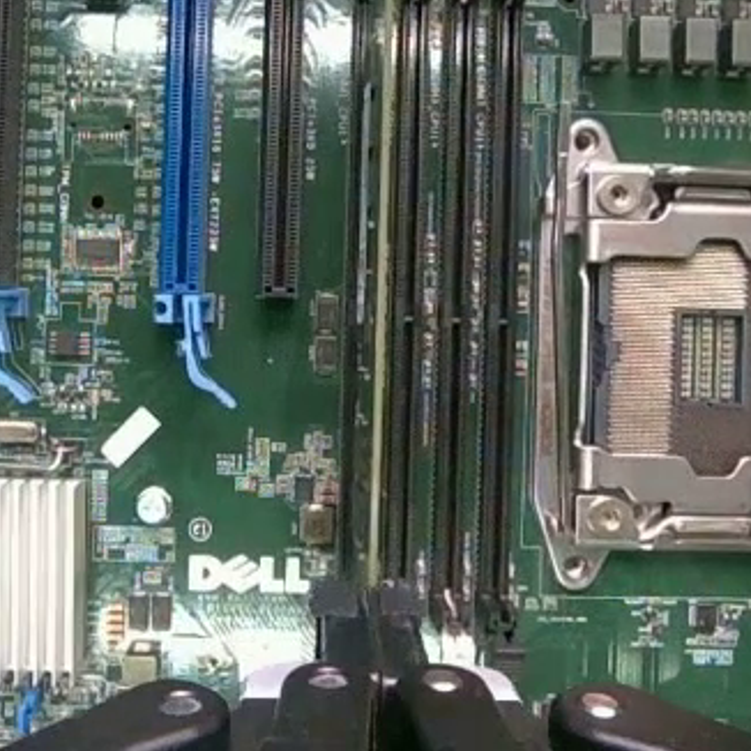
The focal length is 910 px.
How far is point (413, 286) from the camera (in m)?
0.197
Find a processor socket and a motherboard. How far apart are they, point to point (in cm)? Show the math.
Processor socket: at (706, 298), depth: about 19.8 cm
Motherboard: at (372, 120), depth: about 19.7 cm
Difference across the image: about 8.3 cm
Depth difference = 19.8 - 19.7 = 0.1 cm
Total distance = sqrt(difference across the image^2 + depth difference^2) = sqrt(8.3^2 + 0.1^2) = 8.3 cm
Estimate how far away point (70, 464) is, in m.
0.196
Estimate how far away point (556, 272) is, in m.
0.191
